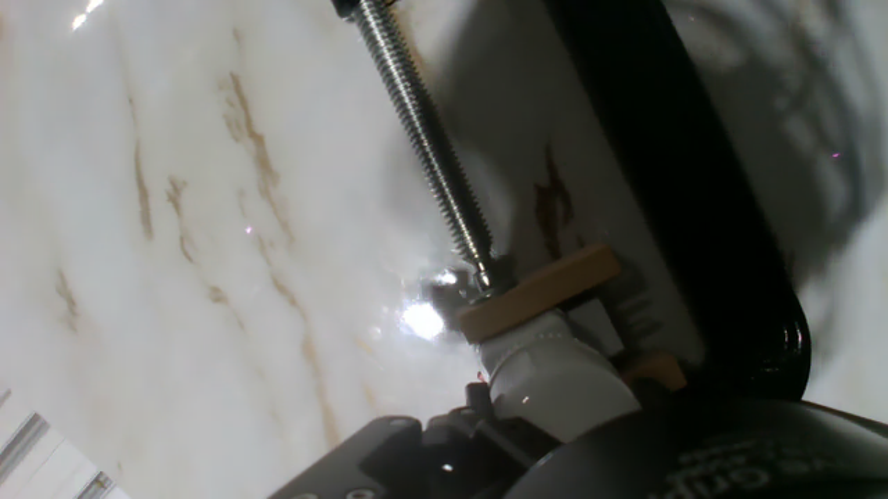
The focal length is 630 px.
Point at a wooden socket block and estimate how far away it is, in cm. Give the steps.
Location: (539, 293)
Edge pixels: (463, 330), (612, 255)
Span in pixels = √((612 - 463)² + (330 - 255)²) = 167 px
Physical span ≈ 6.9 cm
Distance = focal length · physical span / span in pixels = 630 · 6.9 / 167 = 26.0 cm
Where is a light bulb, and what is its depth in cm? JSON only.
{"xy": [555, 381], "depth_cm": 19.3}
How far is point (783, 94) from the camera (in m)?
0.296
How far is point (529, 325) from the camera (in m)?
0.253
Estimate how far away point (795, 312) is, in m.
0.289
